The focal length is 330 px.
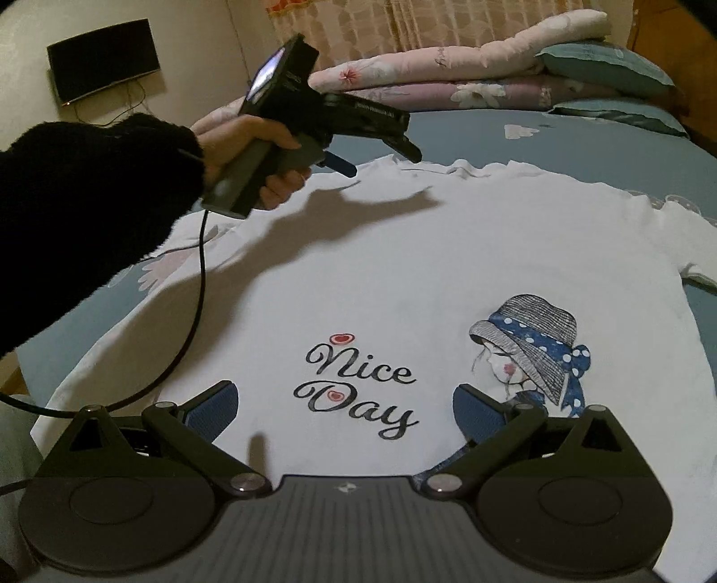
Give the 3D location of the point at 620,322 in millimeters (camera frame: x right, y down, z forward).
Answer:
(155, 9, 143)

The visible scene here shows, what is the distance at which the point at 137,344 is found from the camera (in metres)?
0.246

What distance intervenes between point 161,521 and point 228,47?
117.39 inches

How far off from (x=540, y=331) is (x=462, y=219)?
0.467ft

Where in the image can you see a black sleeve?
[90, 215]

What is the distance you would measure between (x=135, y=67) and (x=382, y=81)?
162.4cm

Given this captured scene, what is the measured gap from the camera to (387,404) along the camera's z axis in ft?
0.513

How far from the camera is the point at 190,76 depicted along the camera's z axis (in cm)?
174.4

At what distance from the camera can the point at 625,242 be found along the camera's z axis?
0.627ft

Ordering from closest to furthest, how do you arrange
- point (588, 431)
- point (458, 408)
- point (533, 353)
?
point (588, 431) → point (458, 408) → point (533, 353)

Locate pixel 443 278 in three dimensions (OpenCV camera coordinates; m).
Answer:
(0.064, -0.020, 0.218)

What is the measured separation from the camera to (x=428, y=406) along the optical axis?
14.9 centimetres

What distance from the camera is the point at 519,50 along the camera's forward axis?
0.601 m

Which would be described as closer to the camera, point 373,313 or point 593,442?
point 593,442

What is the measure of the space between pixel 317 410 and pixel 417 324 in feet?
0.251

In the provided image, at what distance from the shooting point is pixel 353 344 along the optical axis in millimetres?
192

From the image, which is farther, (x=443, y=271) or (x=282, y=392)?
(x=443, y=271)

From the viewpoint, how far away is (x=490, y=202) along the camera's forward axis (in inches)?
11.26
